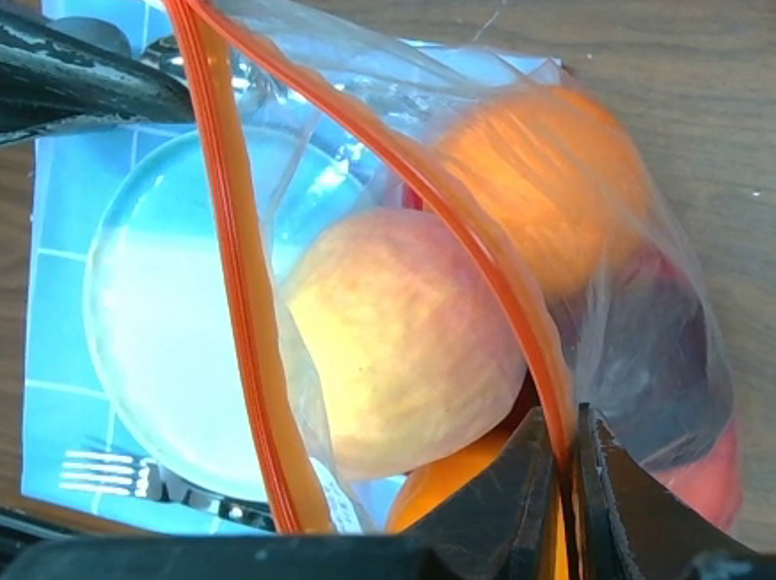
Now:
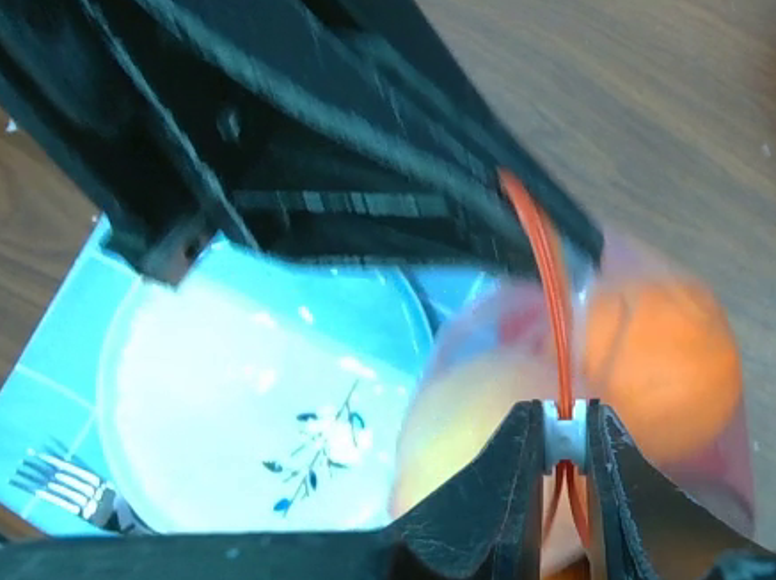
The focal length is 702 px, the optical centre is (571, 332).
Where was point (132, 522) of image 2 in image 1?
[183, 487]
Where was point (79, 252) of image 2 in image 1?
[29, 254]
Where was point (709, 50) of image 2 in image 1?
out of view
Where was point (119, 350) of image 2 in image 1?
[103, 332]
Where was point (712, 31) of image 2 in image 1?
out of view
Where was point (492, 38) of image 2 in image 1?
out of view
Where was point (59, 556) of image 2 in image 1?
on the gripper
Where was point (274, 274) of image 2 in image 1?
[207, 202]
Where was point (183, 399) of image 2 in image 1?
[178, 358]
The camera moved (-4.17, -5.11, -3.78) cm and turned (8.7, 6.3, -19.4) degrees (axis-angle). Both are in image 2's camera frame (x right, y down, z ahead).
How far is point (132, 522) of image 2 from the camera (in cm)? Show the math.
Same point in image 1: (183, 487)
Lens distortion: small
With the camera's turn undone = (183, 487) rotated by (-8.7, -6.3, 19.4) degrees = (8, 448)
Disparity in x = 8 - 132 = -124 px
Pixels from centre = 8 - 571 = -563 px
Depth = (focal length * move right - pixels from centre * move ahead) / disparity = (702 * (-4.17) - (-563) * (-3.78)) / (-124) = (-2927.34 - 2128.14) / (-124) = -5055.48 / (-124) = 40.8 cm
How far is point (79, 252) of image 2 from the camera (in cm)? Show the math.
Same point in image 1: (29, 254)
Lens distortion: too large to triangulate
Depth by eye ≈ 43.5 cm
